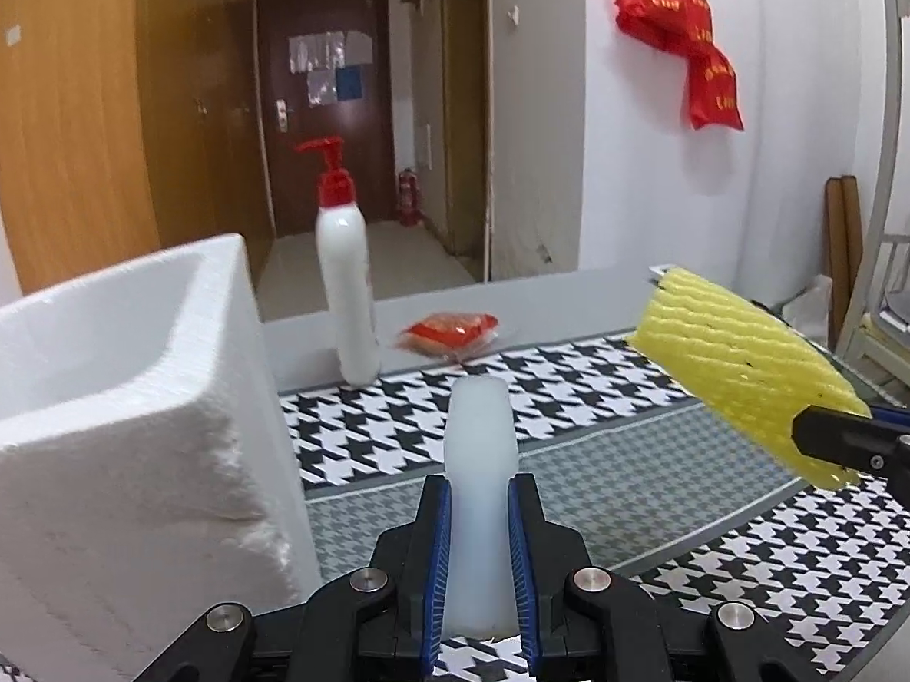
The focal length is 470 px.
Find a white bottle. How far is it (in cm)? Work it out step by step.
Position in the image: (339, 221)
Edge pixels: (321, 266), (368, 257)
Span in pixels = sqrt((368 - 321)^2 + (266 - 257)^2) = 48 px
True span ≈ 3.6 cm
Depth = focal length * true span / span in pixels = 470 * 3.6 / 48 = 35.2 cm
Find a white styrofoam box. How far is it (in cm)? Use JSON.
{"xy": [91, 478], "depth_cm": 9.2}
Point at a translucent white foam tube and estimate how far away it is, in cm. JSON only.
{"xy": [480, 436], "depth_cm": 14.1}
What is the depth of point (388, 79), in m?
3.144
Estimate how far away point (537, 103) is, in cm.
145.7
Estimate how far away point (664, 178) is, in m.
1.376
